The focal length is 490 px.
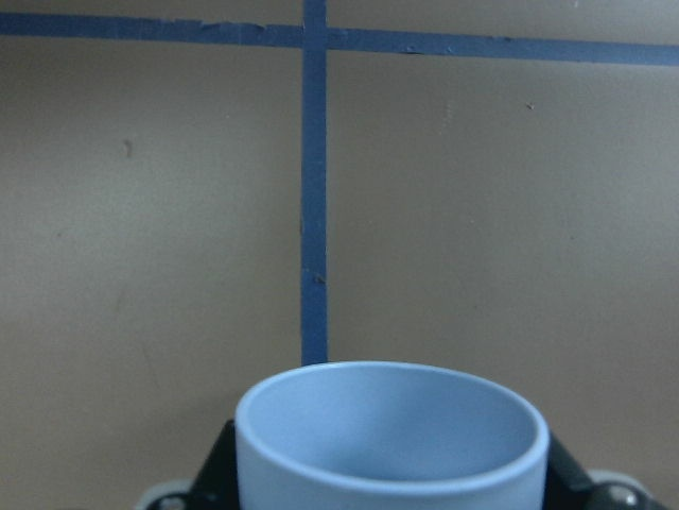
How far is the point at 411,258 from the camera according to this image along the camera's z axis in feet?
0.64

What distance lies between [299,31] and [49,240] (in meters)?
0.13

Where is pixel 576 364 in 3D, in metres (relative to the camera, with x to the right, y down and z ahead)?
(0.094, 0.043, 0.196)

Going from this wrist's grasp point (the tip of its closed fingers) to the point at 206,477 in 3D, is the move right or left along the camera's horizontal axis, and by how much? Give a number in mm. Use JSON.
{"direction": "left", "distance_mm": 43}

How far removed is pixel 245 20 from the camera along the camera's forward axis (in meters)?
0.20

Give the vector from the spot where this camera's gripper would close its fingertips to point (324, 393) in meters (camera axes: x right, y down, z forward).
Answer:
(-0.018, -0.012, 0.004)

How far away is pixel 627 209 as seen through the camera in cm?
20.6

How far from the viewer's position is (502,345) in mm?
194

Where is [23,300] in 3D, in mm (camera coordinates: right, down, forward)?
(-117, 16, 182)

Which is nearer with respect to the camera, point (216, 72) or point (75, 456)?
point (75, 456)

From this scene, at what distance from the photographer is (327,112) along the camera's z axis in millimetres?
200

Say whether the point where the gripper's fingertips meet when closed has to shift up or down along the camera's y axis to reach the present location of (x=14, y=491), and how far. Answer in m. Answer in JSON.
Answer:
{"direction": "down", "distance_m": 0.025}

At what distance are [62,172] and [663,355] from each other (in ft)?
0.82

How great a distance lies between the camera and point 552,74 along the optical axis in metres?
0.21

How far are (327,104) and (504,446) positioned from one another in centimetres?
14.1

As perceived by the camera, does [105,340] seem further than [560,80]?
No

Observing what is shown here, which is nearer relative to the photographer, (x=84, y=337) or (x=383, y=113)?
(x=84, y=337)

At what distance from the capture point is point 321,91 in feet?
0.66

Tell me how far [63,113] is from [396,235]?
5.47 inches

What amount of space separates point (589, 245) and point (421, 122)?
0.09 meters

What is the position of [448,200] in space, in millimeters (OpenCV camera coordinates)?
(44, -23, 200)

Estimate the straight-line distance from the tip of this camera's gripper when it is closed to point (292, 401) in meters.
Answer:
0.03

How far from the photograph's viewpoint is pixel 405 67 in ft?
0.68

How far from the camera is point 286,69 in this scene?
0.661ft

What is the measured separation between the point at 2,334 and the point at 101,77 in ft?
0.34
